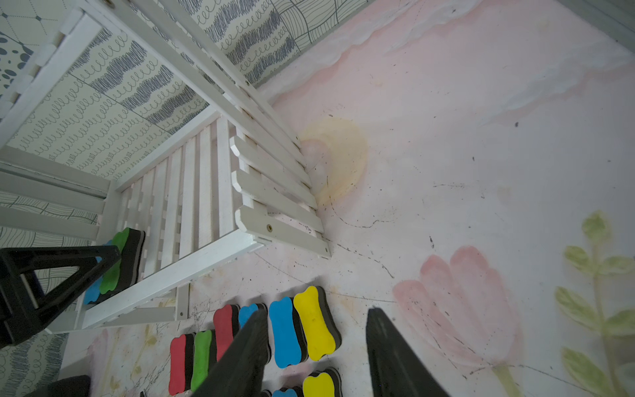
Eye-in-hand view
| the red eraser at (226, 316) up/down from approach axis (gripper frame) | 21.2cm down. |
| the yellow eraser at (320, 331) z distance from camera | 25.8cm. |
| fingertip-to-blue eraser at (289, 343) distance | 21.6cm. |
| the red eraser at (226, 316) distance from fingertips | 29.6cm. |
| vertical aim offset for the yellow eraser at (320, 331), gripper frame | 16.1cm down. |
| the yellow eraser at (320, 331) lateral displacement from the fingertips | 0.7cm to the right. |
